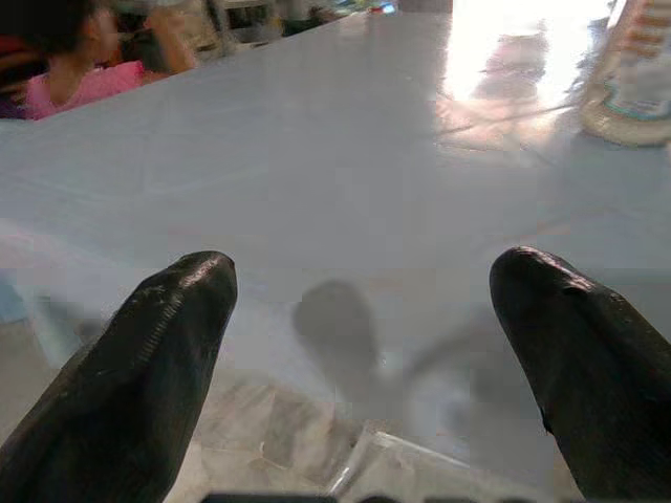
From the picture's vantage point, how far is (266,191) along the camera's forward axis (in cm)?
24.1

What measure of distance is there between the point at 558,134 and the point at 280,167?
0.644 feet

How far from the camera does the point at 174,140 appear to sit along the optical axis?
0.990 ft

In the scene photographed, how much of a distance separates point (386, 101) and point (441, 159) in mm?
123

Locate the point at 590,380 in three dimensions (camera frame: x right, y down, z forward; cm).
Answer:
(4.0, 2.1, 6.6)

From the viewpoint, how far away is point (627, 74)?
28.2 cm

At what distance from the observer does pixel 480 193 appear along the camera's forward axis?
0.772ft

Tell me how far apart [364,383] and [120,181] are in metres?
0.194

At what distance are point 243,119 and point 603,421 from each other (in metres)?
0.318

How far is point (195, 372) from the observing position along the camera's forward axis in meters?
0.075

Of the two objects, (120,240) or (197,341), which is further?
(120,240)

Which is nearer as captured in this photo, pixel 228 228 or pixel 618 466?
pixel 618 466

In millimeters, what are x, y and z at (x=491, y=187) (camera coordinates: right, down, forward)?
(87, -36, 241)

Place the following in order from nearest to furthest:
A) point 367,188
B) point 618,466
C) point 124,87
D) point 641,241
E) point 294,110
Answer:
point 618,466, point 641,241, point 367,188, point 294,110, point 124,87

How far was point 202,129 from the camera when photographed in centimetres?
31.9

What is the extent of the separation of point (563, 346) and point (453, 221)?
144 millimetres

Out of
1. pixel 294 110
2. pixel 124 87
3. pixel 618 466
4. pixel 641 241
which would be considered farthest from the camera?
pixel 124 87

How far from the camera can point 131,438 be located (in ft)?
0.193

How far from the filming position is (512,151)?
0.915 feet

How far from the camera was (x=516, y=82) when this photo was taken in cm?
40.7

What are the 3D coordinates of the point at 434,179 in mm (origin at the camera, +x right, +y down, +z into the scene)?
(56, -41, 248)

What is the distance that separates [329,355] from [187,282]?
3.81 inches

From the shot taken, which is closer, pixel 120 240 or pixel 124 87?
pixel 120 240
